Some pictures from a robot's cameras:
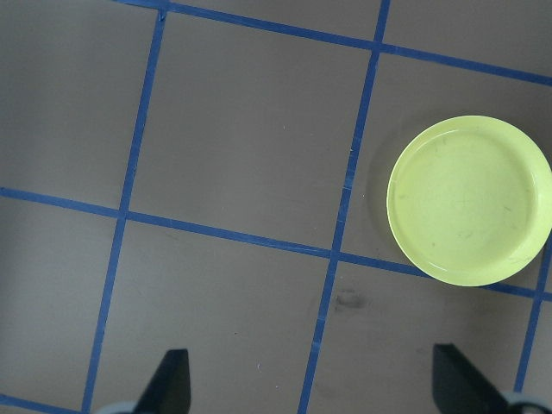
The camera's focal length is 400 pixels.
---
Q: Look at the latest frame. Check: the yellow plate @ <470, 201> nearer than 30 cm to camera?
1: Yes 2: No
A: 2: No
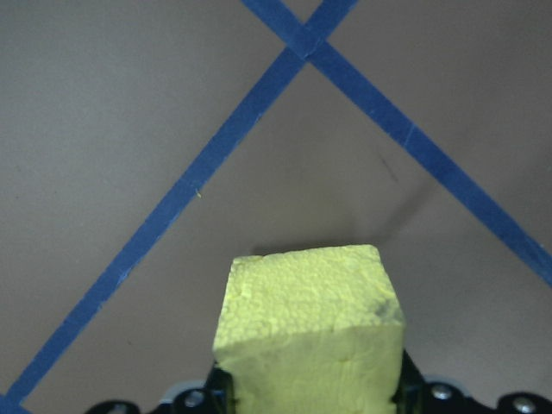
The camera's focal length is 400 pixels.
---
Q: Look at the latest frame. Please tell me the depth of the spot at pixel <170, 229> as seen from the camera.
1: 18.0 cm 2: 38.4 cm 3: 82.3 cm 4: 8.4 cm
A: 1: 18.0 cm
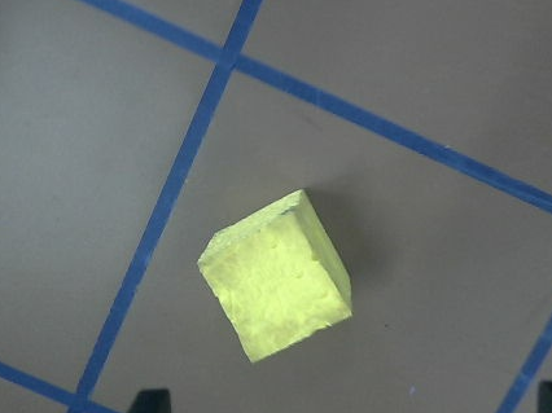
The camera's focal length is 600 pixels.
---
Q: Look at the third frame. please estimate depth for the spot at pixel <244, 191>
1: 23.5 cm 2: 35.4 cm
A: 2: 35.4 cm
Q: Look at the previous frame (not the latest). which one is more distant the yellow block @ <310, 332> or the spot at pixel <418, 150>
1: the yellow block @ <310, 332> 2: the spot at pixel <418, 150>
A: 2: the spot at pixel <418, 150>
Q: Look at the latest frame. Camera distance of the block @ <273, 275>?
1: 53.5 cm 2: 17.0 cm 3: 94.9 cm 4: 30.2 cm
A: 4: 30.2 cm
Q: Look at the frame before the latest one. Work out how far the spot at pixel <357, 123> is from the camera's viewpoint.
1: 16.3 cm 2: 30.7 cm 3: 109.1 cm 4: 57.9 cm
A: 1: 16.3 cm
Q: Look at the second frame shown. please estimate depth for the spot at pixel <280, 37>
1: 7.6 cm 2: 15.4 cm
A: 2: 15.4 cm
